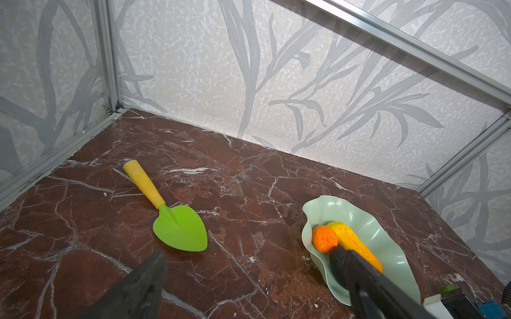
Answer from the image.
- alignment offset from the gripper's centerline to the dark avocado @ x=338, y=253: right: 15.6 centimetres and down: 20.6 centimetres
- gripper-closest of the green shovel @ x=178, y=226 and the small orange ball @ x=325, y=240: the green shovel
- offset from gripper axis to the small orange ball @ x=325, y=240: right: 14.3 centimetres and down: 20.7 centimetres
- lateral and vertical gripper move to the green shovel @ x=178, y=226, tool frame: left: 13.0 centimetres and down: 15.2 centimetres
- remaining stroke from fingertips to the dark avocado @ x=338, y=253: 15.9 centimetres
